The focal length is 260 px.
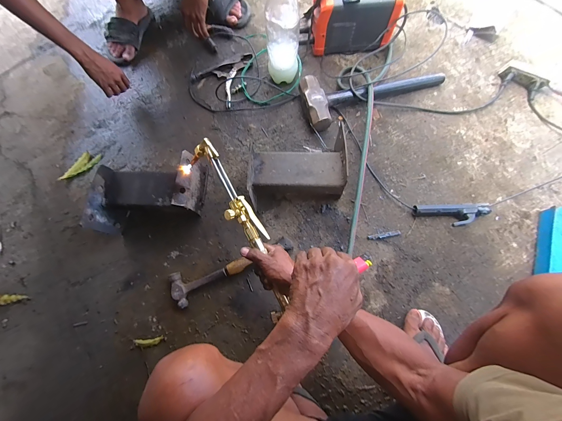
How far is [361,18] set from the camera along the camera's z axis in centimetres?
73.6

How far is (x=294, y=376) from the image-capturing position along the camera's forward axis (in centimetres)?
26.0

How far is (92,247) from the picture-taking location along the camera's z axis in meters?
0.723

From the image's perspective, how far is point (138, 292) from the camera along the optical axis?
679 mm

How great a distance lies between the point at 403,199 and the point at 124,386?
2.767 ft

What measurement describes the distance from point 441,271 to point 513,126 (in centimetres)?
50.8

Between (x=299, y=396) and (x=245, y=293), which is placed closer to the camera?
(x=299, y=396)

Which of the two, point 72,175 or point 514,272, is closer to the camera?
point 514,272

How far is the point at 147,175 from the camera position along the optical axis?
0.683m

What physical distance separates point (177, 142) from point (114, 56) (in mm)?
395

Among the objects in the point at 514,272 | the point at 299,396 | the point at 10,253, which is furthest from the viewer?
the point at 10,253

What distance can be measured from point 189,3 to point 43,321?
93.5cm

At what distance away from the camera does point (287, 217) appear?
710 millimetres

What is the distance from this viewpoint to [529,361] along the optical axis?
10.67 inches

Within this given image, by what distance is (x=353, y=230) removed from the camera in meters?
0.646

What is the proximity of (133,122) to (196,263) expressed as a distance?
0.515 metres

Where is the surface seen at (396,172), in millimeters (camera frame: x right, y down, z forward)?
(329, -108, 727)

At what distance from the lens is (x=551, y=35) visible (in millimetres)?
1019

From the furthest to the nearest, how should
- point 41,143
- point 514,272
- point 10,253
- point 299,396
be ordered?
point 41,143
point 10,253
point 514,272
point 299,396

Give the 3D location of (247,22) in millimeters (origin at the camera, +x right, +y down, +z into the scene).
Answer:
(-115, -658, 894)

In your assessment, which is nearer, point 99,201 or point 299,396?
point 299,396

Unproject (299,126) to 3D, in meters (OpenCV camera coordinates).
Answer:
(0.057, -0.261, 0.792)

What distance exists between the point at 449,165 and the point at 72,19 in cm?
141.0
